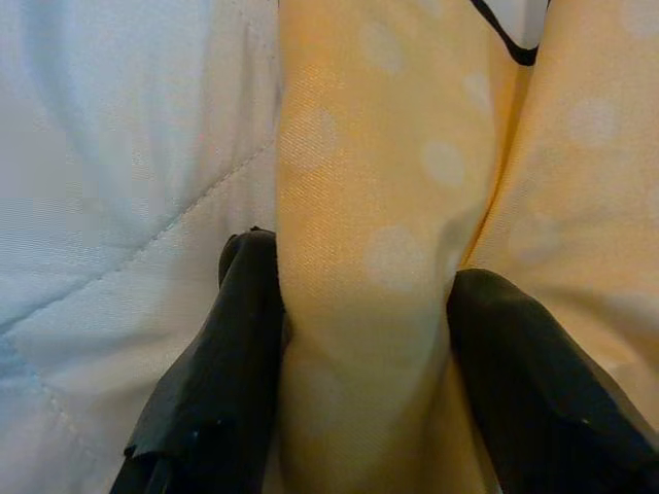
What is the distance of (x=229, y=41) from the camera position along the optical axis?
0.316 feet

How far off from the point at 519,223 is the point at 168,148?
0.08 m

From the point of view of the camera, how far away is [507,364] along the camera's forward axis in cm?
6.9

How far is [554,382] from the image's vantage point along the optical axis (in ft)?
0.20

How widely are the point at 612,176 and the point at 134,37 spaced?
0.362 feet

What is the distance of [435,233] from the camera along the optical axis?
0.08 m

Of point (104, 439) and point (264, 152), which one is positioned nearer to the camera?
point (104, 439)

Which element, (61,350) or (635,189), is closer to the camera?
(61,350)

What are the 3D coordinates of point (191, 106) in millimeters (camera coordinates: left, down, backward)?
(31, -31, -92)

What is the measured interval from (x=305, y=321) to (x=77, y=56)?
72mm

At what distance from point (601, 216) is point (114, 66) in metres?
0.11

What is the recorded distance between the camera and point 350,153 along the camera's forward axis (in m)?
0.07

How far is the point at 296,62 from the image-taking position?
7.7cm

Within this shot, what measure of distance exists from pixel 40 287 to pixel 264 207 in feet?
0.15

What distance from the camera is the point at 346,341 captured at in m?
0.07

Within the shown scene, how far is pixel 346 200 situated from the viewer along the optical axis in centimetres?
7.0

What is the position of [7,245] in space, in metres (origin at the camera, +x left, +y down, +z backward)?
(0.058, 0.000, -0.074)

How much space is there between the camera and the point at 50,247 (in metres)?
0.08

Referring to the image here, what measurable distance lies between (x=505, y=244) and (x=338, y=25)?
62mm

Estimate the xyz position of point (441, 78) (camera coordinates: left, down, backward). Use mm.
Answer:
(-24, -37, -92)
